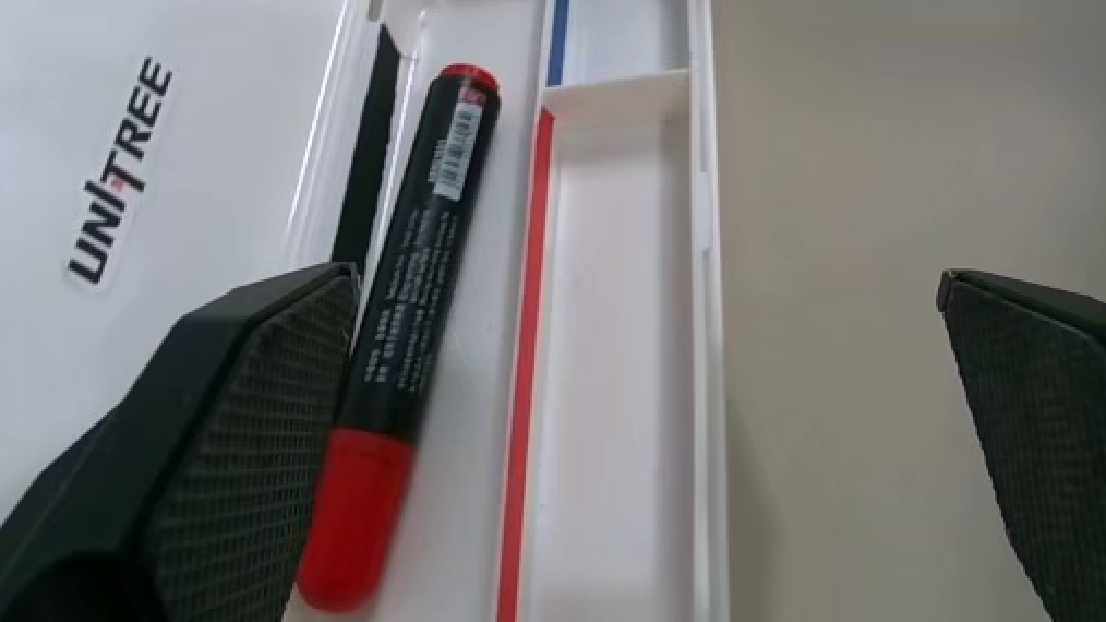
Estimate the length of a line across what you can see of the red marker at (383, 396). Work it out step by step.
Physical size ~ 11.3 cm
Endpoints: (332, 610), (464, 67)
Size in the image = sqrt((464 - 332)**2 + (610 - 67)**2) = 559 px
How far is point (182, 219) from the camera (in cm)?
15.9
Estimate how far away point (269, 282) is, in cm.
9.0
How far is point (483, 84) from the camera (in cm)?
19.2
